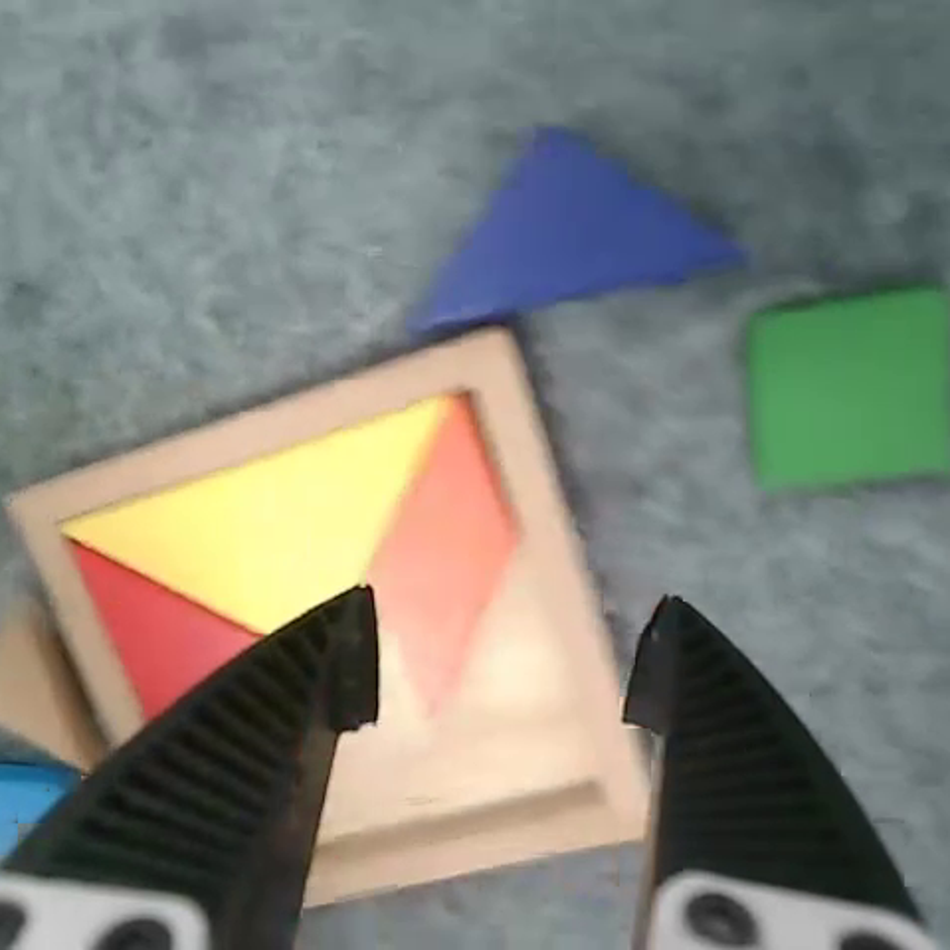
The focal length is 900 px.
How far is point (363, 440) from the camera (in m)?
0.204
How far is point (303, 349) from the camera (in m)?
0.217
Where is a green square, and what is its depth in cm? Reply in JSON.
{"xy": [850, 386], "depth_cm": 17.7}
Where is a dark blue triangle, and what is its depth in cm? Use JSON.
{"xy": [570, 238], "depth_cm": 18.3}
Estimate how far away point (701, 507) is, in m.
0.199
